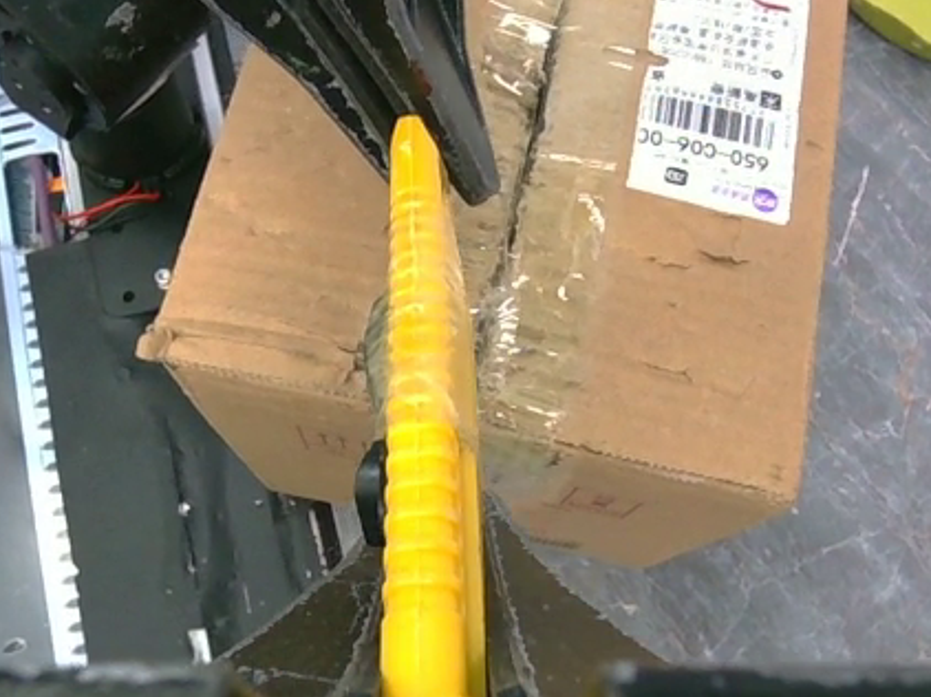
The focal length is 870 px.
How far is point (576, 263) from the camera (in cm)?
25.1
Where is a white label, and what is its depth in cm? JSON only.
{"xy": [715, 133], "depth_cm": 26.7}
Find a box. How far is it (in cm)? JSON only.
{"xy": [647, 376], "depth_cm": 24.3}
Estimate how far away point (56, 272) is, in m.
0.444
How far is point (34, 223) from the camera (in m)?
0.457
